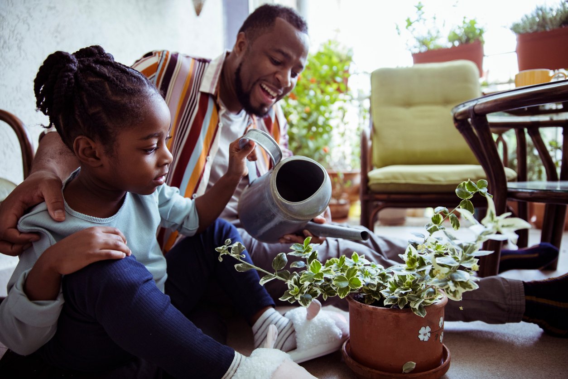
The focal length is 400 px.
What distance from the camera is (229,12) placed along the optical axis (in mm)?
3109

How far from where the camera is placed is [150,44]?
6.70ft

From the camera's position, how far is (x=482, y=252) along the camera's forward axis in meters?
0.70

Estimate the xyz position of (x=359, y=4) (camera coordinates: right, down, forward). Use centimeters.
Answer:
(68, -166, 362)

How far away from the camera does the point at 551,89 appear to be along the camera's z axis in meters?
1.04

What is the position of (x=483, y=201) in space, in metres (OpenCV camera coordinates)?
(0.88, 0.05, 1.77)

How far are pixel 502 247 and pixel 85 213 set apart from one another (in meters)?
1.64

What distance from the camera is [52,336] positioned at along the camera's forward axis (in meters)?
0.79

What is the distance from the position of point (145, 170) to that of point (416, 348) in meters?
0.66

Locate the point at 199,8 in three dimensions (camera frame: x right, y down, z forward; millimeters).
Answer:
(-518, -1107, 2479)

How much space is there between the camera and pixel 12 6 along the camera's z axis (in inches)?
54.2

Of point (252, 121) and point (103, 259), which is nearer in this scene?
point (103, 259)

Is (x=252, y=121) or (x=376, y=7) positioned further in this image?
(x=376, y=7)

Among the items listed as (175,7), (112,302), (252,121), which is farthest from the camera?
(175,7)

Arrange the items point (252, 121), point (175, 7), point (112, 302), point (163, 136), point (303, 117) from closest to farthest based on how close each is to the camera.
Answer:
point (112, 302), point (163, 136), point (252, 121), point (175, 7), point (303, 117)

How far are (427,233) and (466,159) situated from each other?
5.51 ft

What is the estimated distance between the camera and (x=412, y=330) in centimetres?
80

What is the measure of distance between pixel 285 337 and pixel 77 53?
2.63 feet

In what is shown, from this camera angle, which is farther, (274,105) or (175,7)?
(175,7)

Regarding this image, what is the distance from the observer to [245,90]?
4.74ft

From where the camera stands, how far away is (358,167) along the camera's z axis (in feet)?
12.7

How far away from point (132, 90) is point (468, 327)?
3.68 ft

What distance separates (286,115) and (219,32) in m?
0.83
